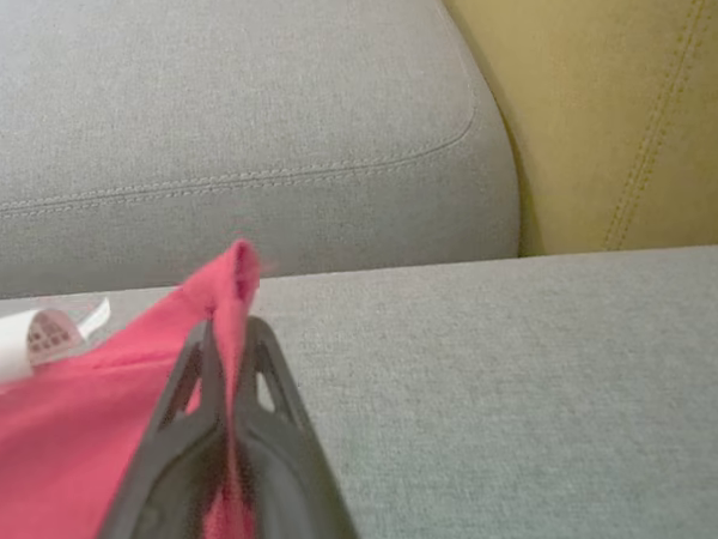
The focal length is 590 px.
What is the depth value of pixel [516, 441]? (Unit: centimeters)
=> It's about 20.2 centimeters away.
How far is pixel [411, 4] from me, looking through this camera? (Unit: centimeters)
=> Estimated at 53.3 centimeters.
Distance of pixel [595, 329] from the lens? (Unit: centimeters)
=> 24.5 centimeters.
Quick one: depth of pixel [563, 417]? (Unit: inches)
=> It's about 8.3 inches away.
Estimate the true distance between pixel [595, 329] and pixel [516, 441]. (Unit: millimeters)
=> Approximately 66 millimeters.
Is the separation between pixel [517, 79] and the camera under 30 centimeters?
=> nope
